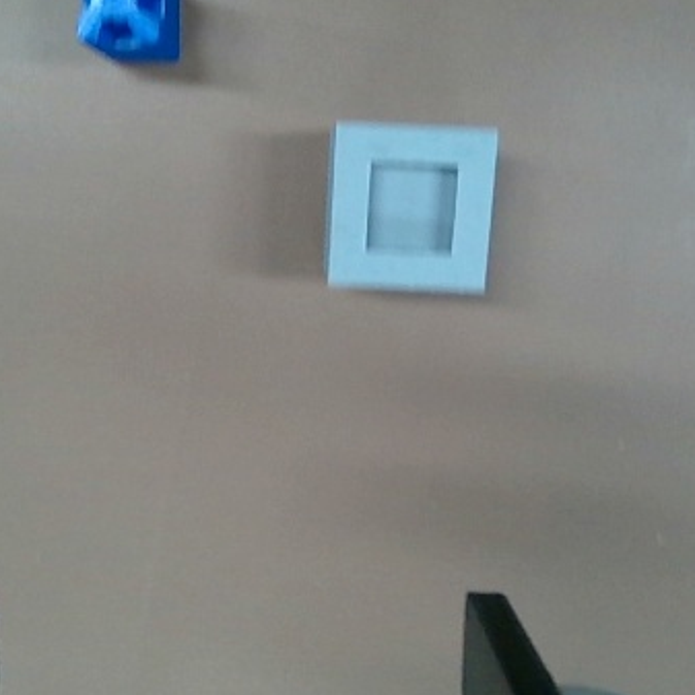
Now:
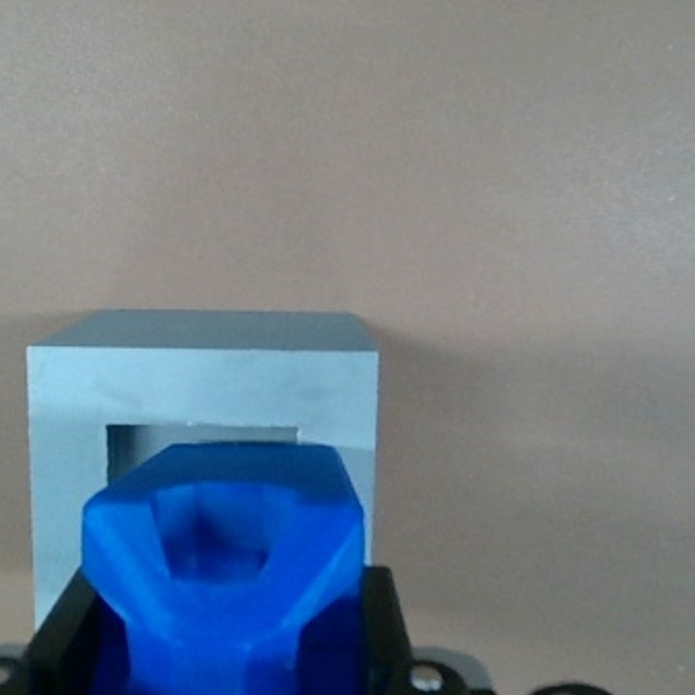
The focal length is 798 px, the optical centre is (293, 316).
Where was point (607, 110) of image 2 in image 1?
[609, 27]
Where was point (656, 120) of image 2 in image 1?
[635, 34]
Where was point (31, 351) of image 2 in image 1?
[338, 125]
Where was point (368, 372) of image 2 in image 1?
[492, 138]
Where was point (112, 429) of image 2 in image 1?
[373, 165]
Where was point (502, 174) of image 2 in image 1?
[550, 61]
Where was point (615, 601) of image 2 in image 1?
[603, 306]
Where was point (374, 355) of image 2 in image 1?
[495, 130]
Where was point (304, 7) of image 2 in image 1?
out of view
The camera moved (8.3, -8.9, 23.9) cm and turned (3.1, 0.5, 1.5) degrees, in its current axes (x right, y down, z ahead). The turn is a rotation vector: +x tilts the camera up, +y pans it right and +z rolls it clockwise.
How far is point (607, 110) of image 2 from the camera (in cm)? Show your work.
In image 1: (609, 27)
Lens distortion: small
Without the rotation = (609, 27) rotated by (-3.1, -0.5, -1.5) degrees = (588, 68)
Parallax in y = 68 - 110 = -42 px
Pixels from centre = 68 - 316 = -248 px
Depth = (focal length * move down - pixels from centre * move ahead) / parallax = (798 * (-8.9) - (-248) * 23.9) / (-42) = (-7102.2 - (-5927.2)) / (-42) = -1175 / (-42) = 28.0 cm
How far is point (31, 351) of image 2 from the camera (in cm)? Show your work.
In image 1: (338, 125)
Lens distortion: small
Without the rotation = (338, 125) rotated by (-3.1, -0.5, -1.5) degrees = (326, 169)
Parallax in x = 326 - 31 = 295 px
Pixels from centre = 326 - 293 = 33 px
Depth = (focal length * move right - pixels from centre * move ahead) / parallax = (798 * 8.3 - 33 * 23.9) / 295 = (6623.4 - 788.7) / 295 = 5834.7 / 295 = 19.8 cm
